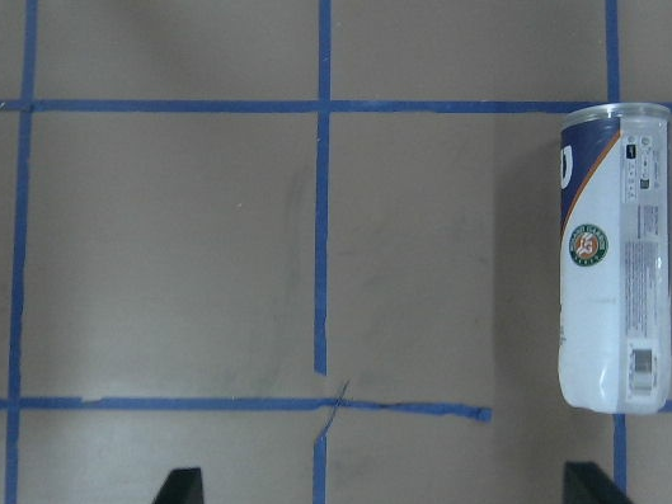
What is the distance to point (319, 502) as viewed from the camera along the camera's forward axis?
46.2 cm

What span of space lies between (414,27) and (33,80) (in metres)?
0.313

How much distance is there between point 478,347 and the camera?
0.470 metres

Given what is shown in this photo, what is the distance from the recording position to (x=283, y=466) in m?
0.464

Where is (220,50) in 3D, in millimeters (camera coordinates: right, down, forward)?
(-94, -164, 484)

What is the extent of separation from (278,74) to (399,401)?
0.924 feet

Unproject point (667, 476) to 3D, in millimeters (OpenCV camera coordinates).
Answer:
(263, 179, 463)

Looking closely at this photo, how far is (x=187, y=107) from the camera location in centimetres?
48.1

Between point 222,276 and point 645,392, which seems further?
point 222,276

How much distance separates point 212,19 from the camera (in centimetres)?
48.5

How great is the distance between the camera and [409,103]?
48.1cm

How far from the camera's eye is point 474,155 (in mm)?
479

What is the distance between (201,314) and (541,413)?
28.3 centimetres

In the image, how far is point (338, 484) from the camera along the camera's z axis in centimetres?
46.3

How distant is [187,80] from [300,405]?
0.278 meters

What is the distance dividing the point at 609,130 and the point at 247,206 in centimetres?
27.3

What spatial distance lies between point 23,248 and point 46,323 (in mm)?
63

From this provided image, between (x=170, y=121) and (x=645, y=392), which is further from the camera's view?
(x=170, y=121)

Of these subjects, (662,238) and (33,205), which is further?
(33,205)

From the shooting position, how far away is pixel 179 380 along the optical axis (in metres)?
0.468

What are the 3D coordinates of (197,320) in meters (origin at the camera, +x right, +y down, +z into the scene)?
(-0.111, 0.055, 0.471)
